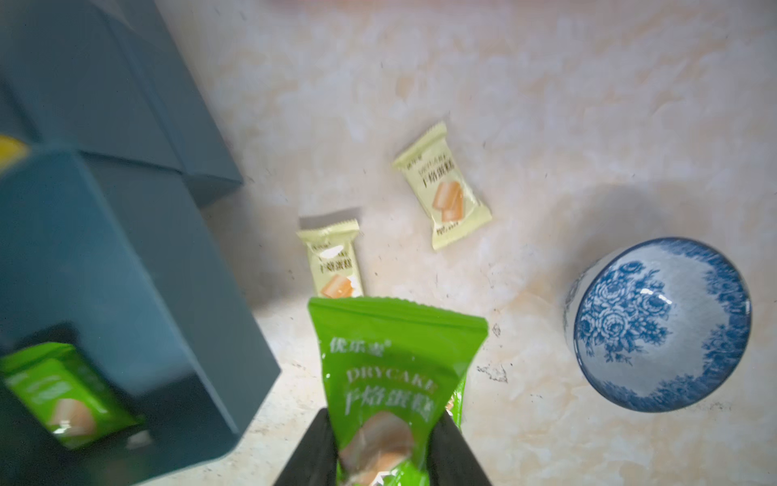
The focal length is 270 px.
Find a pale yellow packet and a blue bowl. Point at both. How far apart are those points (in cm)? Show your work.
Pale yellow packet: pixel (457, 211), depth ≈ 22.9 cm
Blue bowl: pixel (659, 302), depth ≈ 21.4 cm
Gap in the image plane ≈ 17.0 cm
Depth gap = 22.9 − 21.4 = 1.5 cm
Total distance = √(gap in the image plane² + depth gap²) = √(17.0² + 1.5²) = 17.1 cm
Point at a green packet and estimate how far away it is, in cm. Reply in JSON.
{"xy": [74, 389], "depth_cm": 19.1}
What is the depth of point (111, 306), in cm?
20.3
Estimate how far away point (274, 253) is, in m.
0.256
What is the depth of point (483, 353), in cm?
25.4
